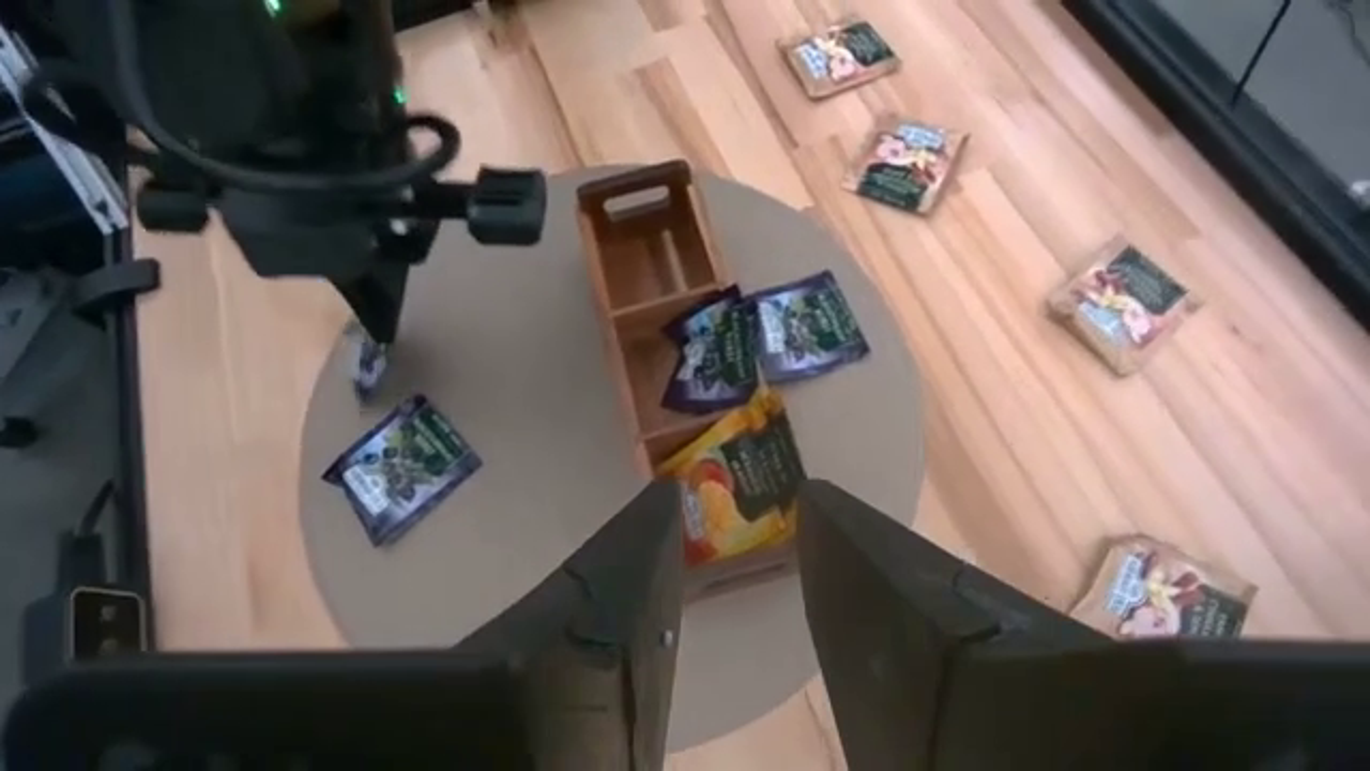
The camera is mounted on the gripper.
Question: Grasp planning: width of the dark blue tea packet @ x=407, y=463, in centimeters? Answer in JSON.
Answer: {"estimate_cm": 7.1}

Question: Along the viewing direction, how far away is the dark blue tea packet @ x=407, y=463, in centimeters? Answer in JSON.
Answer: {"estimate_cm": 41.5}

